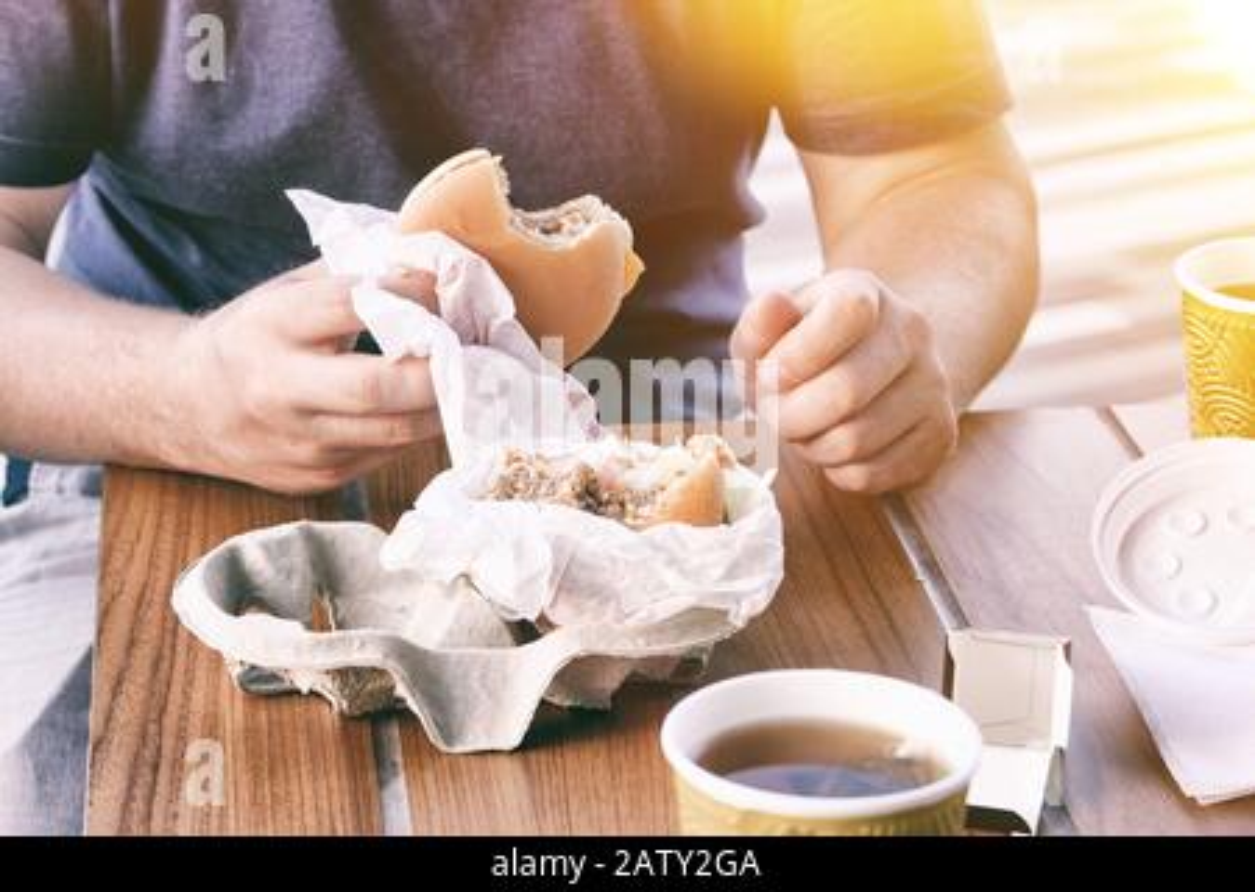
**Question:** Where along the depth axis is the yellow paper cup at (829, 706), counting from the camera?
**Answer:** 40.4 inches

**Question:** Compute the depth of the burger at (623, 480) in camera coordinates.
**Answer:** 46.1 inches

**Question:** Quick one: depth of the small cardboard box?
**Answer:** 44.0 inches

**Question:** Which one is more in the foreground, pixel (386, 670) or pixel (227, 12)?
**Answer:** pixel (386, 670)

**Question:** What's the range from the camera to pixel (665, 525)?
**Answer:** 44.9 inches

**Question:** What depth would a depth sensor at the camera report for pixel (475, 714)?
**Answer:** 44.3 inches

